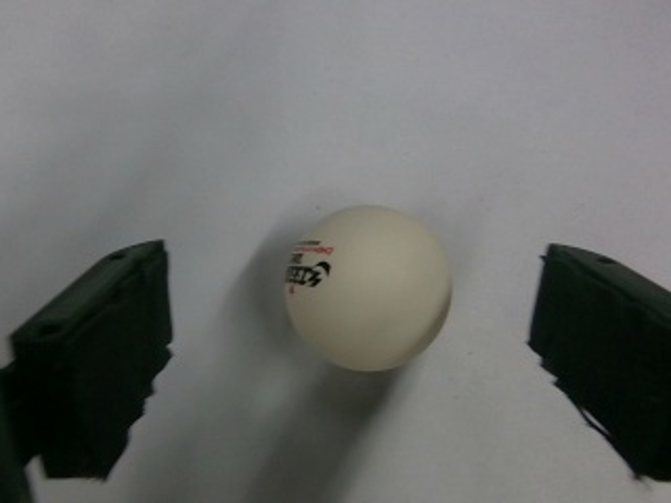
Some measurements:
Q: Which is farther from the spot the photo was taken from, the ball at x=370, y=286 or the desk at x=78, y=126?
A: The desk
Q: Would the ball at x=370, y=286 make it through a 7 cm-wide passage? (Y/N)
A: Y
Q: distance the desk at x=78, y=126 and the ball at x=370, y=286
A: 0.10 m
